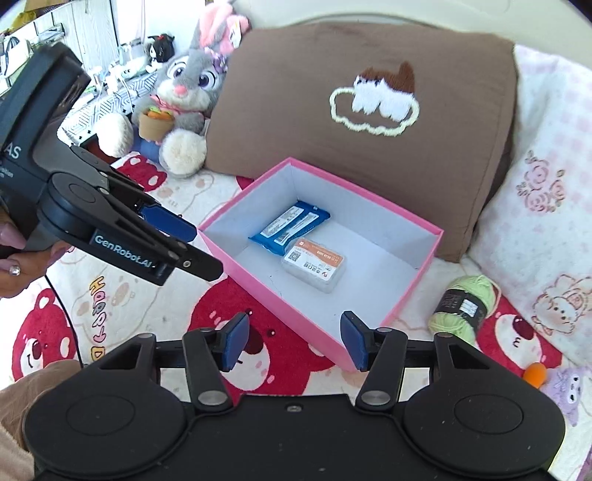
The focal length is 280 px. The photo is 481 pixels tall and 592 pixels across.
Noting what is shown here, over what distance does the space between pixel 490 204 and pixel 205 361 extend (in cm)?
43.7

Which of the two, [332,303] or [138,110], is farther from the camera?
[138,110]

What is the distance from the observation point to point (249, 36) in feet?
1.663

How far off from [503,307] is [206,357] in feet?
1.535

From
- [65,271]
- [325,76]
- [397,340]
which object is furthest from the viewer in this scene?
[65,271]

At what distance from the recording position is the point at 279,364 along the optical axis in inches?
14.38

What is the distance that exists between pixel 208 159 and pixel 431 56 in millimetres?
535

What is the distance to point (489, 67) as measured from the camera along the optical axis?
0.717 feet

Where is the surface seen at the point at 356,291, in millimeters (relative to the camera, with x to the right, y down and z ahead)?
(96, 54, 415)

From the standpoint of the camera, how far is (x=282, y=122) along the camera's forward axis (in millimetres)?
469

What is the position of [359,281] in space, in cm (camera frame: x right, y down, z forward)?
(10.3, 3.8, 42.5)

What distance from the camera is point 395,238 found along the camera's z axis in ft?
1.345

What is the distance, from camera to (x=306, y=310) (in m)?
0.410

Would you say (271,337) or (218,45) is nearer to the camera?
(271,337)

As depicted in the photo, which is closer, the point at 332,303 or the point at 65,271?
the point at 332,303

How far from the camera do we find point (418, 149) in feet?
1.087

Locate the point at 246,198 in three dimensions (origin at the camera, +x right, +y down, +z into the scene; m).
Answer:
(-0.077, -0.094, 0.437)

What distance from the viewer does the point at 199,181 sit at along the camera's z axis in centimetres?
63.3

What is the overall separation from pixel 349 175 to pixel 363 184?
0.029 m

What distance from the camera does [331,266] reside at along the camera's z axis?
410 millimetres

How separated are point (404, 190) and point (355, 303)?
18.4 centimetres

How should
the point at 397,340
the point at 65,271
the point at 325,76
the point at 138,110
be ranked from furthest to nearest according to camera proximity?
the point at 138,110 > the point at 65,271 > the point at 325,76 > the point at 397,340

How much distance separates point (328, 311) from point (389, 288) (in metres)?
0.103
